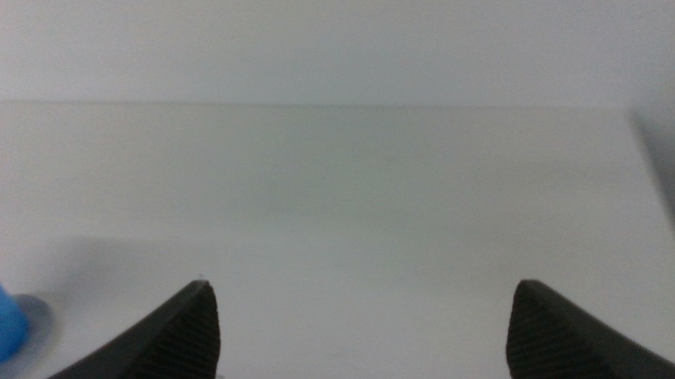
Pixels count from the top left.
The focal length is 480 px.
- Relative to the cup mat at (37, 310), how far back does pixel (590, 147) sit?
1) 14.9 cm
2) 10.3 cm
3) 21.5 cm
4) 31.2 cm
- 2
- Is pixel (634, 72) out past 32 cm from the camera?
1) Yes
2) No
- 1
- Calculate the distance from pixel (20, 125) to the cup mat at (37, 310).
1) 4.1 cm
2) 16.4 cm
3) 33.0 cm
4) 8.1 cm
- 3
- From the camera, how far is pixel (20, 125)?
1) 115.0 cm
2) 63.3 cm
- 2
